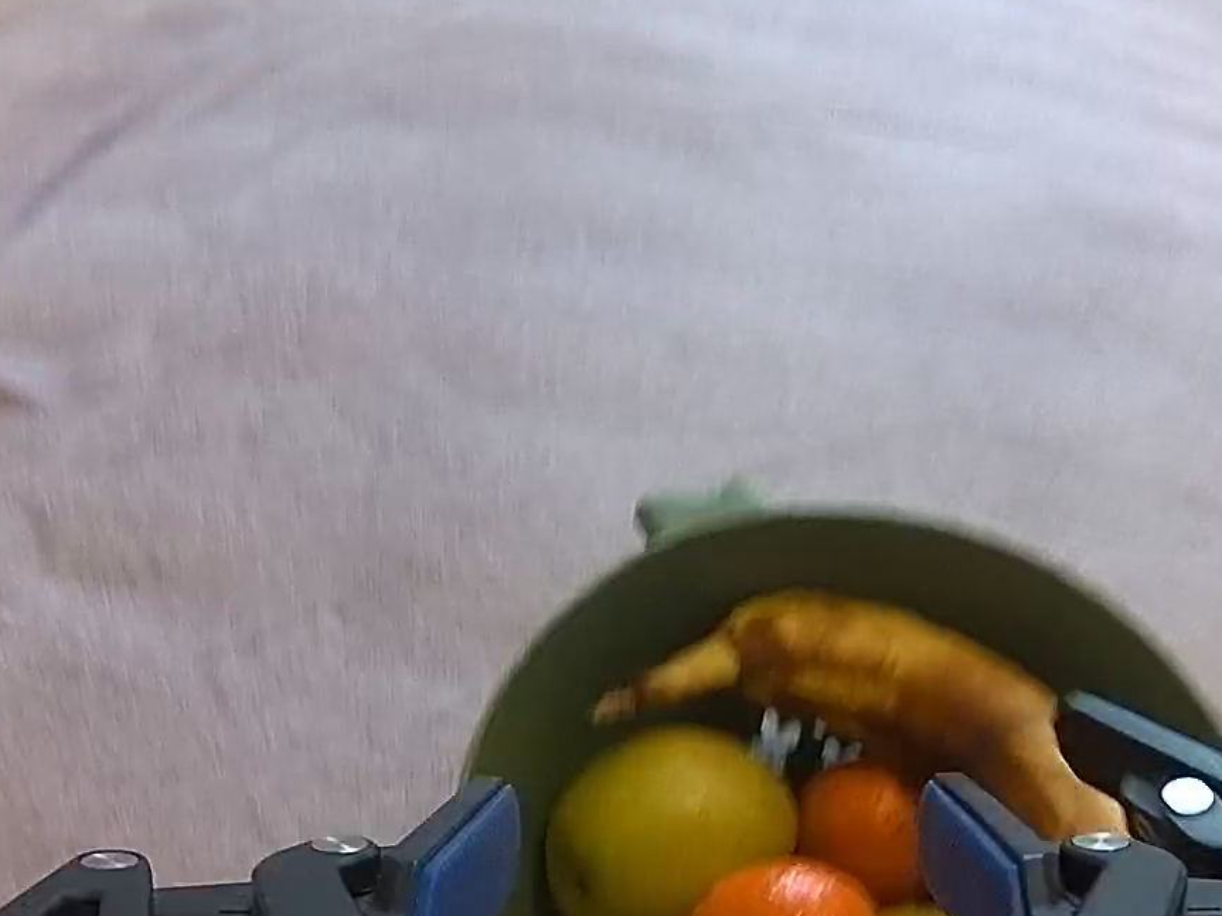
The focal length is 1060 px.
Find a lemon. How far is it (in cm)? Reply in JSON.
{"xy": [677, 804], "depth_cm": 24.9}
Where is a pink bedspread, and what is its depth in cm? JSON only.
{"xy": [111, 395], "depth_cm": 37.7}
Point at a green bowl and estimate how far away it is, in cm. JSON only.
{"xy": [936, 568], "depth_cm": 29.1}
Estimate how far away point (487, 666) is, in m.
0.326
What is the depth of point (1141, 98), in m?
0.771
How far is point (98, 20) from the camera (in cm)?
62.5
